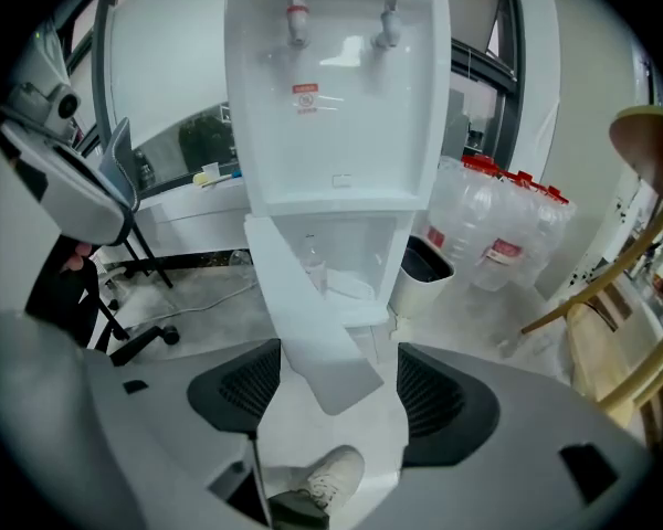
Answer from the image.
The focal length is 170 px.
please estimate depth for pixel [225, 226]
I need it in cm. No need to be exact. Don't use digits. Sixty-four centimetres.
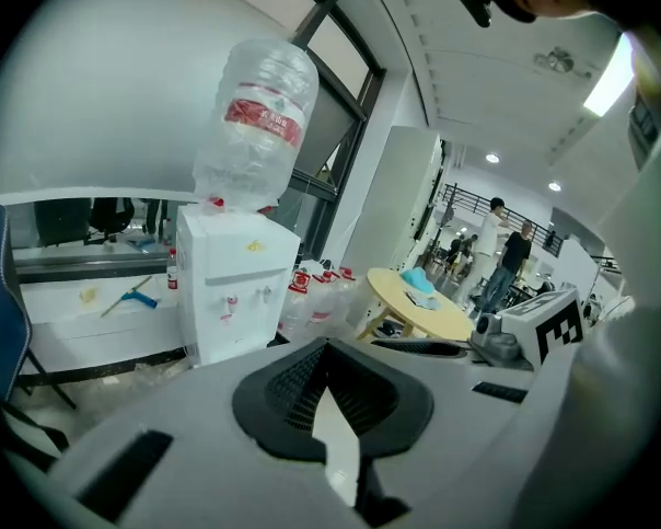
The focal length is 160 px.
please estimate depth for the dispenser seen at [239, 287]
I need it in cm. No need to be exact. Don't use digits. Forty-two centimetres.
